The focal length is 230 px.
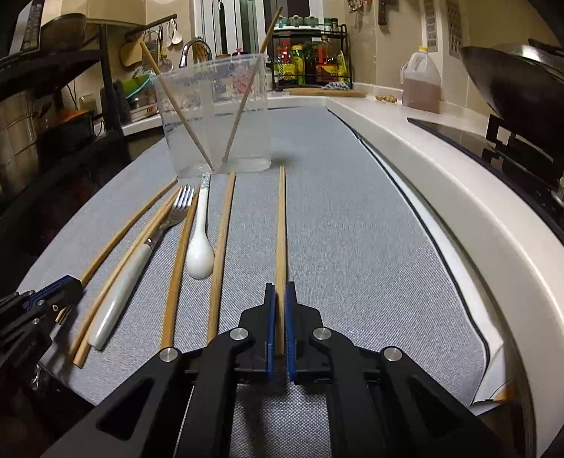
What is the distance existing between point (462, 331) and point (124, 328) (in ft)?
0.732

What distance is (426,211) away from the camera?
0.194m

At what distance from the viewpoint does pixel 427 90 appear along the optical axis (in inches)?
21.70

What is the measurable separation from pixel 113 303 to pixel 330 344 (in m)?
0.147

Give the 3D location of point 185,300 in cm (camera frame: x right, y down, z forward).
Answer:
(-6.5, 4.8, 13.8)

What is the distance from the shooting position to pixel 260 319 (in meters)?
0.091

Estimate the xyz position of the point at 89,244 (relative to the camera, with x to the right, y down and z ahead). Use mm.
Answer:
(-221, 16, 191)

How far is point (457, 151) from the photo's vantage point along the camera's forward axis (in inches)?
8.67

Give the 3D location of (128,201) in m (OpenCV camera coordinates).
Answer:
(-0.213, -0.040, 0.262)

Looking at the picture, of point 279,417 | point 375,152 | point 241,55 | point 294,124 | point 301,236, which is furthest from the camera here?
point 294,124

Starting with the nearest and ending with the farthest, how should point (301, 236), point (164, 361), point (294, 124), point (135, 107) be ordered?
point (164, 361), point (301, 236), point (294, 124), point (135, 107)

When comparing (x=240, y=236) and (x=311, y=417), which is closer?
(x=311, y=417)

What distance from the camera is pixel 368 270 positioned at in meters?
0.151

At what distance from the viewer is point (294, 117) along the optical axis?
571 millimetres

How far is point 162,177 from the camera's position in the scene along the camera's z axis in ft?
1.028

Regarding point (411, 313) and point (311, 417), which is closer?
point (311, 417)

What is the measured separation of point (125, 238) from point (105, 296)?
81mm

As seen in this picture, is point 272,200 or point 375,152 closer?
point 272,200

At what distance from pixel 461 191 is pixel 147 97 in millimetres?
1455

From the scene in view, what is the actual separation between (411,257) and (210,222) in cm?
17.8

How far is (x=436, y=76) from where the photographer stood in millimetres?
515

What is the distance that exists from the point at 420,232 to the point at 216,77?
27.7 cm

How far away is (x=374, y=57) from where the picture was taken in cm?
66.3
